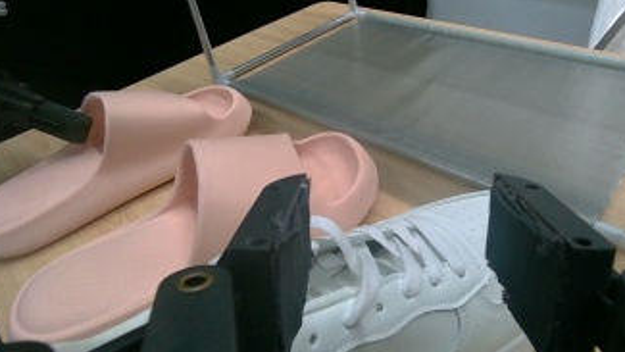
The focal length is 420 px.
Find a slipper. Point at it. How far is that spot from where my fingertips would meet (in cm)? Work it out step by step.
Where the fingertips would meet: pixel (397, 206), depth ≈ 11.2 cm
Slipper: pixel (91, 289), depth ≈ 25.9 cm
Forward = object depth - fingertip depth = 25.9 - 11.2 = 14.7 cm
Right of the fingertips ≈ -17.9 cm
Down from the fingertips ≈ 6.1 cm
Distance = √(forward² + right² + down²) = √(14.7² + (-17.9)² + 6.1²) = 24.0 cm
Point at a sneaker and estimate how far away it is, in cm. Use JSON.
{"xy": [408, 339], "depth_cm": 17.3}
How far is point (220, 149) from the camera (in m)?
0.28
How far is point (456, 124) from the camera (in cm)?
40.3
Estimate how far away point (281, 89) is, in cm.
49.4
